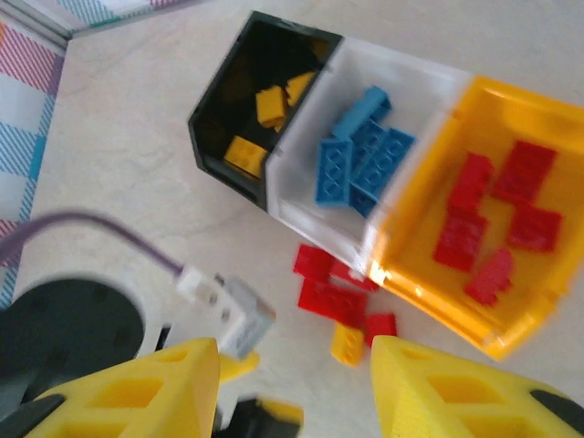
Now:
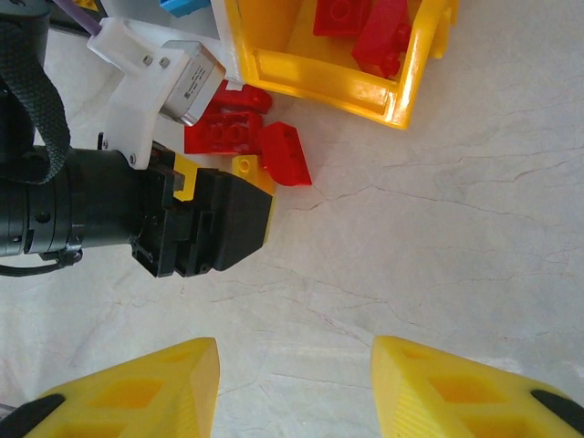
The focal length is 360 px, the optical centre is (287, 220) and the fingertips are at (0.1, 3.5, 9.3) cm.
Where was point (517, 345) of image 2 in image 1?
out of view
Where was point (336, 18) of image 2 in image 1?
[452, 254]
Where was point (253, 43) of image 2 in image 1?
[386, 259]
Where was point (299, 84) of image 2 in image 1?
[415, 298]
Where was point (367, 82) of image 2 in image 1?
[474, 319]
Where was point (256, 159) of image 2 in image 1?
[362, 336]
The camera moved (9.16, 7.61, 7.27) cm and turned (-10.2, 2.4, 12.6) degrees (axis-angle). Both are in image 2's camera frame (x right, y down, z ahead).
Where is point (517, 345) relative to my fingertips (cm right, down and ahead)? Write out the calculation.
Match in image 1: out of view, so can't triangulate
Estimated depth ≈ 23.1 cm
Right of the camera ≈ 15.0 cm
Down from the camera ≈ 8.1 cm
From the fingertips = (right, down, depth) - fingertips = (15.0, 8.1, 23.1) - (0.1, 3.5, 9.3) = (14.9, 4.6, 13.8) cm
Would the fingertips close on that exact spot? no
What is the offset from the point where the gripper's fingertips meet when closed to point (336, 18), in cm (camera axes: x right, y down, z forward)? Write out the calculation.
Match in image 1: (452, 254)
Lens distortion: small
Corrected for the turn = (452, 254) rotated by (10.2, -2.4, -12.6) degrees = (432, 155)
Parallax in y = 155 - 18 = 137 px
Pixels from centre = 155 - 220 = -65 px
Depth = (focal length * move down - pixels from centre * move ahead) / parallax = (360 * 7.61 - (-65) * 7.27) / 137 = (2739.6 - (-472.55)) / 137 = 3212.15 / 137 = 23.4 cm
Right of the camera ≈ 3.2 cm
Down from the camera ≈ -13.3 cm
From the fingertips = (right, down, depth) - fingertips = (3.2, -13.3, 23.4) - (0.1, 3.5, 9.3) = (3.1, -16.8, 14.1) cm
Would the fingertips close on that exact spot? no
